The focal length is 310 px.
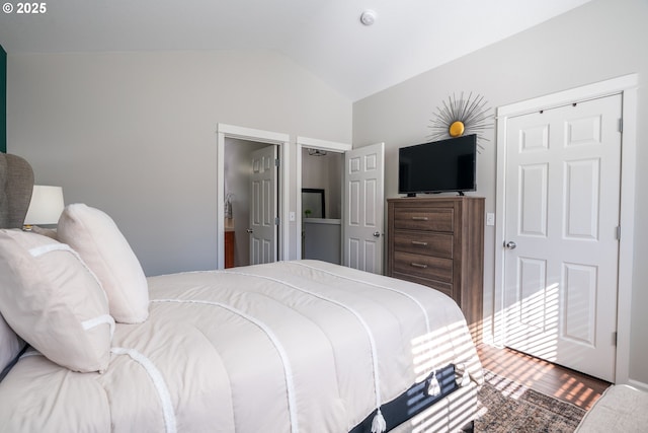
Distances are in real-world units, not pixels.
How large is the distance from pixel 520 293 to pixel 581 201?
89 cm

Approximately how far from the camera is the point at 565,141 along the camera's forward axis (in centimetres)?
244

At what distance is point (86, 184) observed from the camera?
2732 millimetres

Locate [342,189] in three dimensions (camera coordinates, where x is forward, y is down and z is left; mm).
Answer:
(4320, -378, -259)

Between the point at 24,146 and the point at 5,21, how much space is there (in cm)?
89

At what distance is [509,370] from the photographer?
7.90 feet

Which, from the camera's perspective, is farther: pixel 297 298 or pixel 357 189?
pixel 357 189

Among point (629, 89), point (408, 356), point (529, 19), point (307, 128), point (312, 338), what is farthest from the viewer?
point (307, 128)

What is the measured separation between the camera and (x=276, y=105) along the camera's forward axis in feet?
12.2

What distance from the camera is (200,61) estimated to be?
3250 millimetres

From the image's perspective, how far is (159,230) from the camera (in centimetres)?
305

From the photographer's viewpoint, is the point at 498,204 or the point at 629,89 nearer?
the point at 629,89

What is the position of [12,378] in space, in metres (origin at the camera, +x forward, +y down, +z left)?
(0.73, 0.38, 0.73)

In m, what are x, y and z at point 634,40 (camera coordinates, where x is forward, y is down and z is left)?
(2.11, -1.19, -2.10)

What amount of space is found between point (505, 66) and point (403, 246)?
1870 mm

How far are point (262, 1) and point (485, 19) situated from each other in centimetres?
193

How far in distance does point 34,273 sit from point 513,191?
312 centimetres

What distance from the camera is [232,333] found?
3.34 feet

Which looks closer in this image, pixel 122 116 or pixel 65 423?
pixel 65 423

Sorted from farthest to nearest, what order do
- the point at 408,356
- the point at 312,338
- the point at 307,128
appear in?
the point at 307,128 > the point at 408,356 > the point at 312,338

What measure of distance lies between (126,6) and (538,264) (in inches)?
150

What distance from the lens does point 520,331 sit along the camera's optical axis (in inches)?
106

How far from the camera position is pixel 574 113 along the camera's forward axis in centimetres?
239
